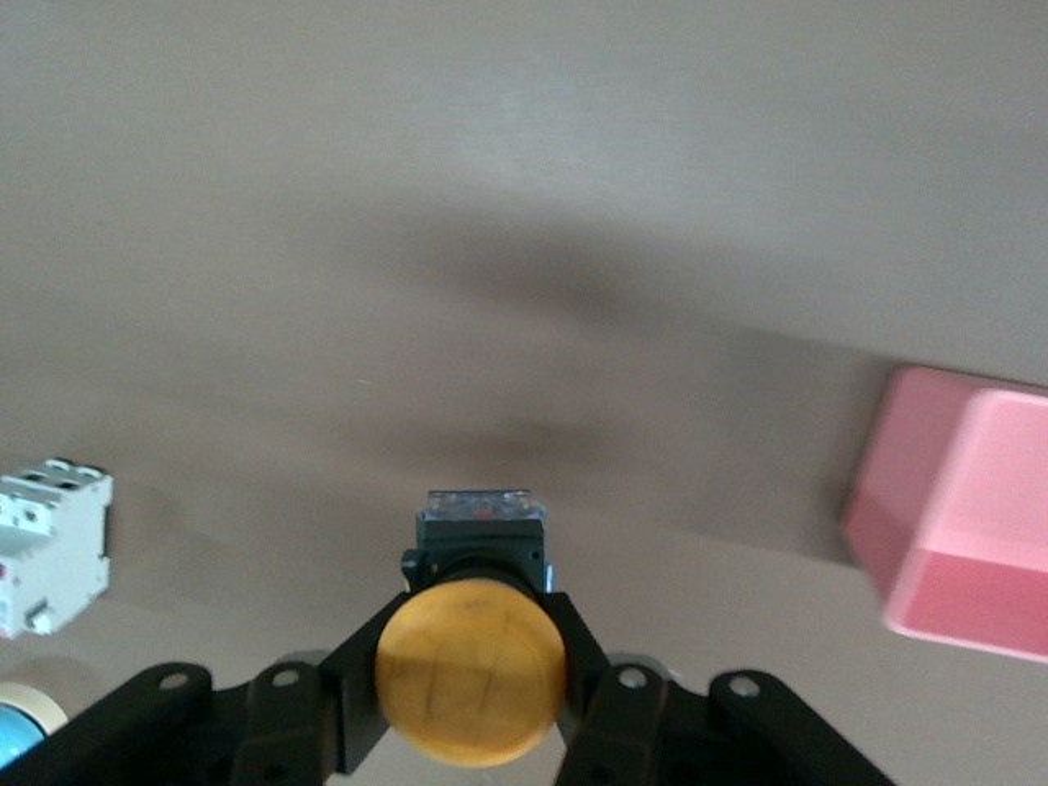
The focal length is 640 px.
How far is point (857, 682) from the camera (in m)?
0.352
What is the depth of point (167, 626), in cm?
36.6
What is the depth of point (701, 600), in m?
0.342
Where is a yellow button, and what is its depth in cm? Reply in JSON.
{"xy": [472, 670], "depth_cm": 12.2}
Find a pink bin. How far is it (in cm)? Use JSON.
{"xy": [966, 521], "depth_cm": 32.1}
